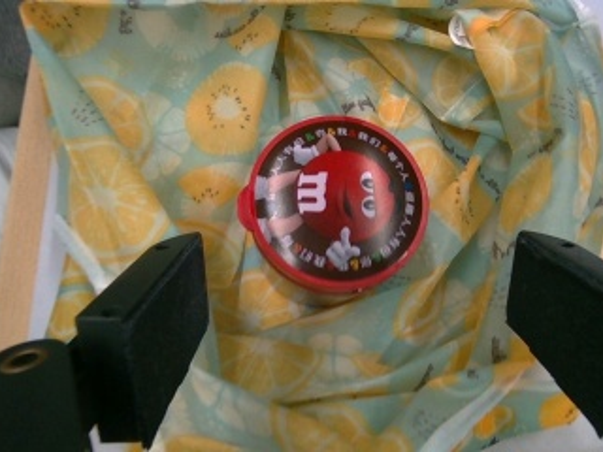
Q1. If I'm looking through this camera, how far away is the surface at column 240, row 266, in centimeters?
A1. about 20.7 centimeters

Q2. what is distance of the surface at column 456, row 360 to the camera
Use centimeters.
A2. about 17.6 centimeters

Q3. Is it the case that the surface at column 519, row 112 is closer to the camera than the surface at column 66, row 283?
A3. nope

